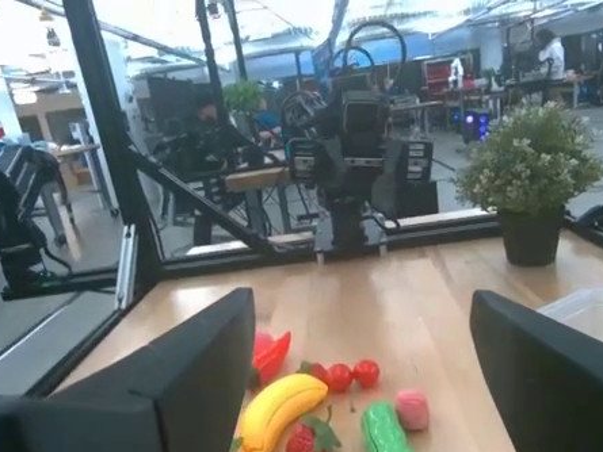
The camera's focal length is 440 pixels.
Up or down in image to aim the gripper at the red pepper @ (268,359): down
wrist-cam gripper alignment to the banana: 0.037 metres left / 0.201 metres down
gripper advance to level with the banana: 0.216 metres
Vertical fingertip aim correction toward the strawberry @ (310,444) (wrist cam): down
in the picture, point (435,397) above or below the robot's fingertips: below
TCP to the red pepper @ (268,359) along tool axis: 0.286 metres
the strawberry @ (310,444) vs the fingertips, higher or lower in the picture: lower
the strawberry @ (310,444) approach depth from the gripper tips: 0.158 metres
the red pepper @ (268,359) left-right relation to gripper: left
